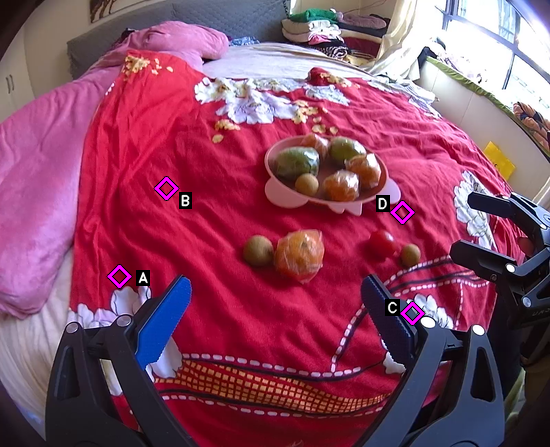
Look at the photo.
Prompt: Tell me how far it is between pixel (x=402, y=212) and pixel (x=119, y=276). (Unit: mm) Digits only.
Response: 320

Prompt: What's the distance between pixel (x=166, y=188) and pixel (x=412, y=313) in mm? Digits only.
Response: 262

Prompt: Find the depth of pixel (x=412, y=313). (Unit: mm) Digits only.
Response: 69

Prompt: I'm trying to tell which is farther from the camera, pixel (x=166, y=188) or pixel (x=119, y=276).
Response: pixel (x=166, y=188)

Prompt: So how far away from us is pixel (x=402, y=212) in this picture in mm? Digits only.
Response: 221

